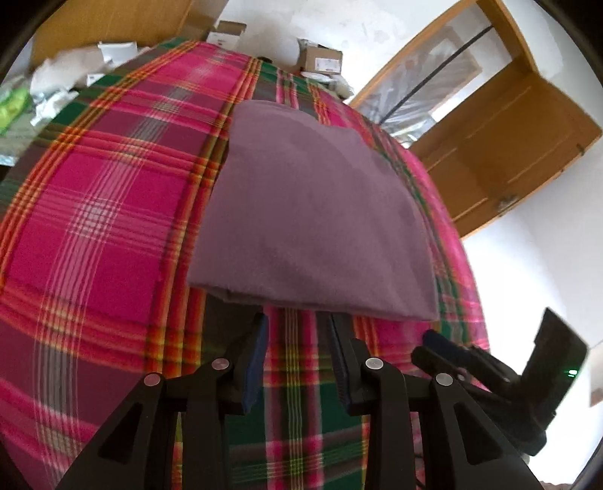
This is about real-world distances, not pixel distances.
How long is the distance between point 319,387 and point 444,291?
0.889 ft

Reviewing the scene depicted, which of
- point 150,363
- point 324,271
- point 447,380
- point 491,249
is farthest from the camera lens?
point 491,249

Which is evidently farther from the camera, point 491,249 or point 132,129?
point 491,249

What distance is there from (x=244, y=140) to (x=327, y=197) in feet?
0.244

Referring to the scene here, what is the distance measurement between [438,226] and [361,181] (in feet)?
1.068

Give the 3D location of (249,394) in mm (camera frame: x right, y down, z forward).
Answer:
(-19, 51, 74)

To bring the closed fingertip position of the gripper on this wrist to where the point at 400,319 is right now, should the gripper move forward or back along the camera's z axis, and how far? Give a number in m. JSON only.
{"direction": "forward", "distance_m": 0.038}

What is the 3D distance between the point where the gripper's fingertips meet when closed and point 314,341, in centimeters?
3.4

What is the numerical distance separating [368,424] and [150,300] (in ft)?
0.577

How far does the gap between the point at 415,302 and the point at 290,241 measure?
130 millimetres

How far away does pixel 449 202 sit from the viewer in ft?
4.346

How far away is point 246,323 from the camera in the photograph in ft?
0.442

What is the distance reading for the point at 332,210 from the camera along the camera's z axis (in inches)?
6.10

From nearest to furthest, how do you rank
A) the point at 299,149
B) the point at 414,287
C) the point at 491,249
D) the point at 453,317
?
the point at 299,149
the point at 414,287
the point at 453,317
the point at 491,249

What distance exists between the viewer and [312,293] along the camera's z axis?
0.416 feet

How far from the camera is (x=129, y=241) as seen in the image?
0.373 ft

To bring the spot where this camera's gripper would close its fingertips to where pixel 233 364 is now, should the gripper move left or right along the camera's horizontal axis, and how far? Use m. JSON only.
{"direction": "left", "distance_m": 0.026}

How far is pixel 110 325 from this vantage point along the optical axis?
89 millimetres

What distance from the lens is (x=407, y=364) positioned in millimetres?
192

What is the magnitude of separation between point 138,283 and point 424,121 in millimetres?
2189

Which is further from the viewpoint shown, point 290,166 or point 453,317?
point 453,317

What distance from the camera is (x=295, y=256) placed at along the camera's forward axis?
128 millimetres

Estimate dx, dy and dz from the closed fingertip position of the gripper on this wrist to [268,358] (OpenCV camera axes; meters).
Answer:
(-0.018, 0.026, 0.001)

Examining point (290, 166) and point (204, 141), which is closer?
point (290, 166)

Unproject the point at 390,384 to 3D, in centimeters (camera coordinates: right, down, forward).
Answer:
(3.1, 4.3, 6.6)

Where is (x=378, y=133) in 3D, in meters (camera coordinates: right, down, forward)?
(0.197, -0.312, 0.497)

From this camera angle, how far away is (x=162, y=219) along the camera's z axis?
0.132m
